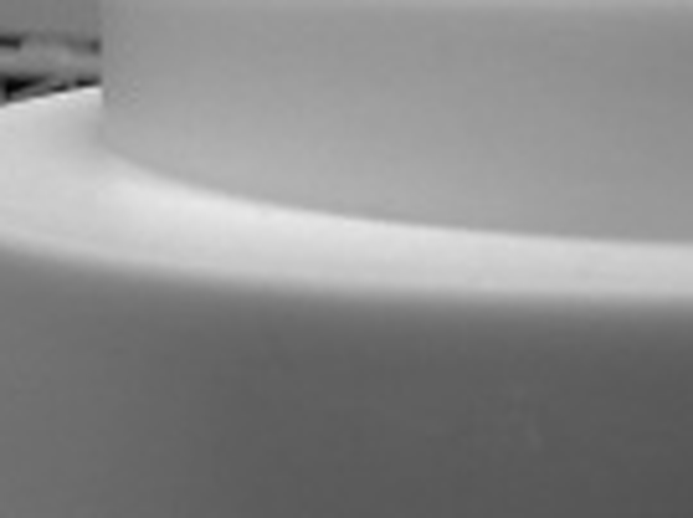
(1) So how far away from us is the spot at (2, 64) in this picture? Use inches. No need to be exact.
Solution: 9 in
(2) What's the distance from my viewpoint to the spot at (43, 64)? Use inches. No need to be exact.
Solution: 9 in
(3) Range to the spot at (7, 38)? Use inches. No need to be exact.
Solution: 9 in
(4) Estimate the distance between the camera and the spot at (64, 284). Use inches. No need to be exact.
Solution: 2 in
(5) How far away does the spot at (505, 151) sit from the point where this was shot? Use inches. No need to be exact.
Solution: 2 in
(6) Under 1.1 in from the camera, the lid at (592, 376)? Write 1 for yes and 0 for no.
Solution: 0
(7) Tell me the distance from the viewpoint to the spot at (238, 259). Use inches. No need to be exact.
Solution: 2 in
